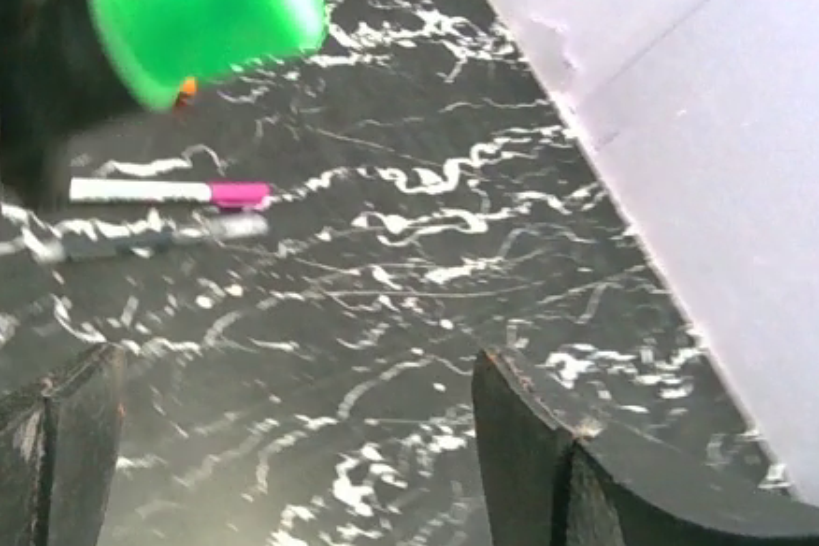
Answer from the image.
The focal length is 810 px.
Prompt: L/R offset to the green cap near [206, 2] from the tips in m? Reply in plain English.
Response: In the left-right direction, the green cap near [206, 2] is displaced from the claw by 0.013 m left.

Prompt: Measure how far the purple-capped white pen near [234, 195] is from the gripper's fingertips. I need it in m. Reply in plain English.
Response: Measured at the fingertips, my distance to the purple-capped white pen near [234, 195] is 0.367 m.

Prompt: What's the range from the camera to the green cap near [206, 2] in m? Reply in plain English.
Response: The green cap near [206, 2] lies at roughly 0.130 m from the camera.

